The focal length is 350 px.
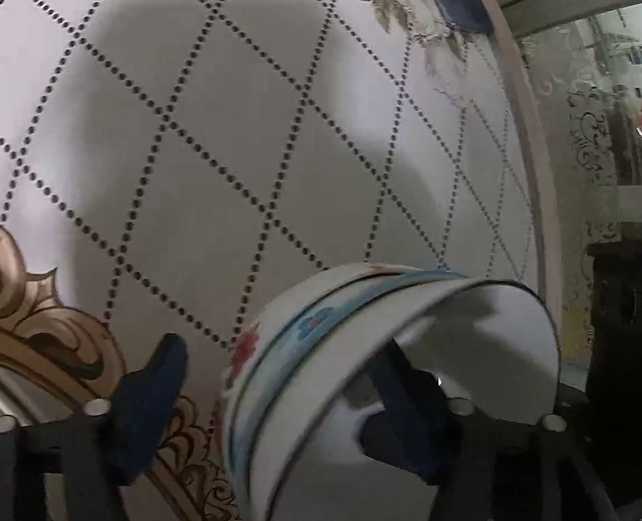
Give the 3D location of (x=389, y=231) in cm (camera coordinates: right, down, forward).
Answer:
(3.8, -1.6, 18.7)

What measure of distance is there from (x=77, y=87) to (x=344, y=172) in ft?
0.45

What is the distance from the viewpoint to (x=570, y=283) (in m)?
0.43

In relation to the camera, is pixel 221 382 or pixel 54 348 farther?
pixel 221 382

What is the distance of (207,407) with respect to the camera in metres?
0.15

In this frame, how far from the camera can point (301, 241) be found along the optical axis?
16.3 centimetres

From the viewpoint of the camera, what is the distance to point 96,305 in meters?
0.12

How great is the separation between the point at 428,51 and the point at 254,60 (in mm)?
129

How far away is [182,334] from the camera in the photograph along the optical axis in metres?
0.14

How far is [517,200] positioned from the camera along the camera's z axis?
0.25m

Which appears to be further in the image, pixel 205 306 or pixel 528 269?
pixel 528 269

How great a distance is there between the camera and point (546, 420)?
0.07 m

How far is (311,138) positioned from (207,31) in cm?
7.6

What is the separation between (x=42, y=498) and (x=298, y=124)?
17.7 cm

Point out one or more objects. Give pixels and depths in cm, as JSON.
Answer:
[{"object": "patterned table", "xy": [190, 91], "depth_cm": 13.3}]

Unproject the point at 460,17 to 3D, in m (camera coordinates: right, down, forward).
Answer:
(0.121, -0.193, 0.212)

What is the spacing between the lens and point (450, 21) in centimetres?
20.8
